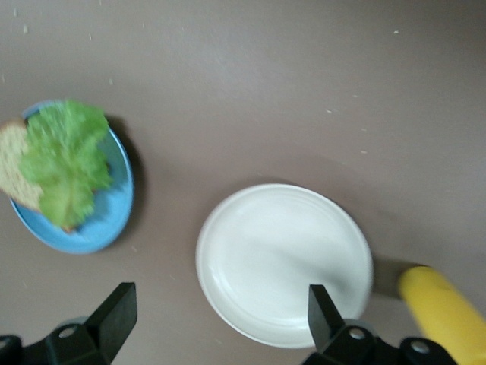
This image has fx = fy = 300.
Please estimate how far the yellow bottle located at [444, 312] lies ahead of the gripper tips along its pointing axis.
[A] 8.0 inches
[B] 5.1 inches
[C] 3.3 inches
[D] 2.1 inches
[C] 3.3 inches
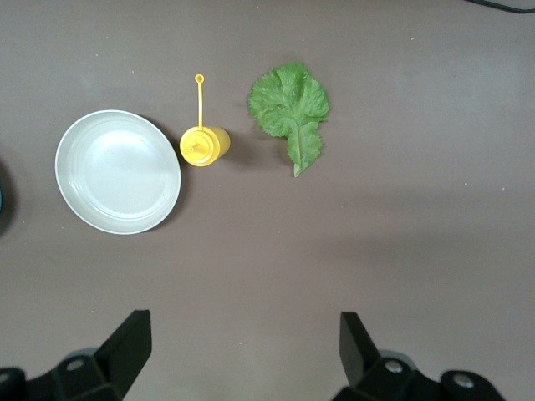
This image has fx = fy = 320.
Please estimate how far the leaf located at [290, 106] lies ahead of the gripper tips along its pointing axis.
[A] 20.4 inches
[B] 13.9 inches
[B] 13.9 inches
